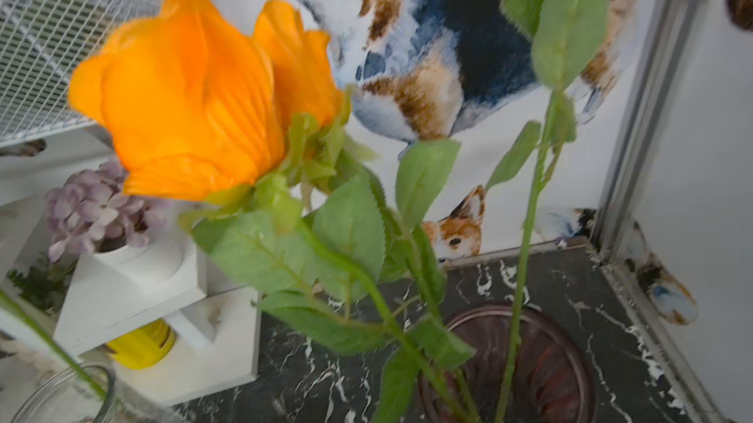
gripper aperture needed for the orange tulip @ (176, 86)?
Approximately 0.060 m
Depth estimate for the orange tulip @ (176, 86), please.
Approximately 0.112 m
